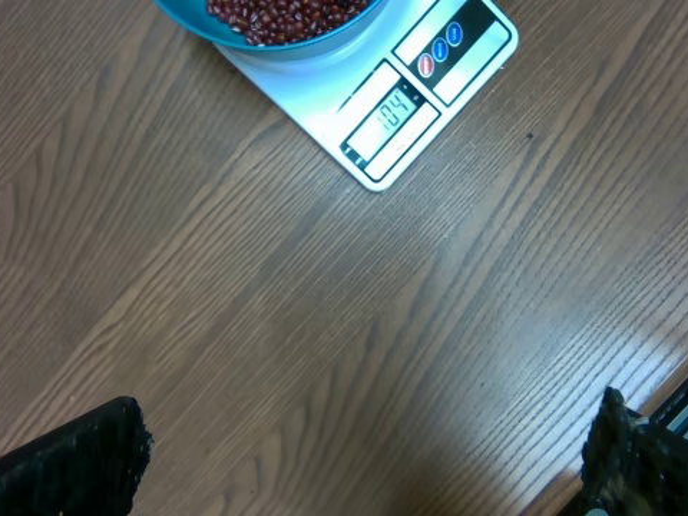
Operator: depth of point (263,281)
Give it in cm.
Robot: Roughly 36.1 centimetres from the viewpoint.
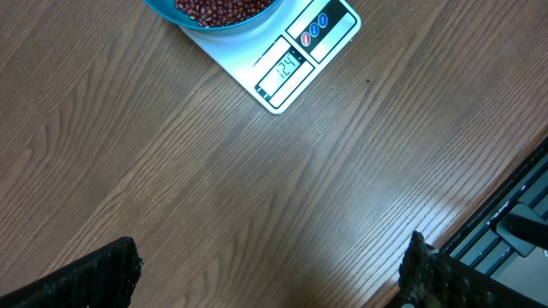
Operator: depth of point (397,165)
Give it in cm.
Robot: Roughly 34.7 centimetres from the viewpoint.
